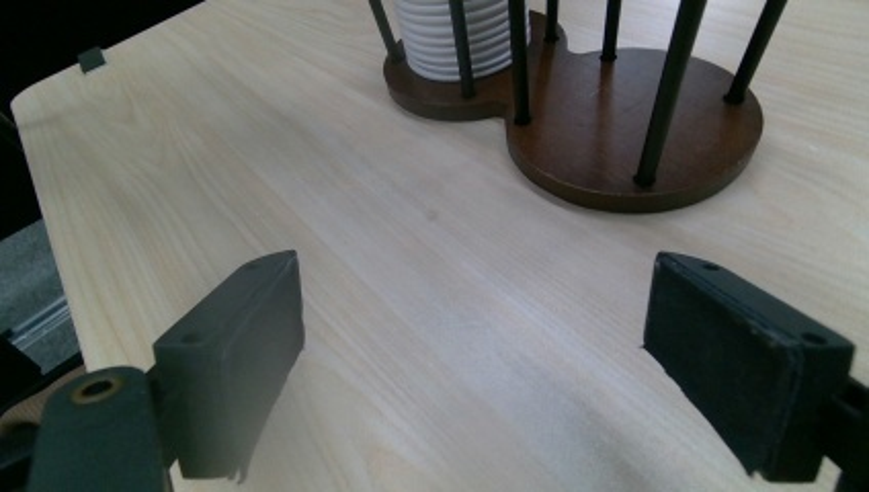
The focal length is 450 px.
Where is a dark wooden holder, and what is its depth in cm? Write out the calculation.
Position in the image: (589, 134)
Endpoints: (395, 101), (758, 109)
Span in the image = √((758 - 395)² + (109 - 101)²) = 363 px
True span ≈ 17.3 cm
Depth = focal length · true span / span in the image = 450 · 17.3 / 363 = 21.4 cm
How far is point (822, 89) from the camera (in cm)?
20.2
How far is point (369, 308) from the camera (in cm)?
17.5
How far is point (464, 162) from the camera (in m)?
0.217
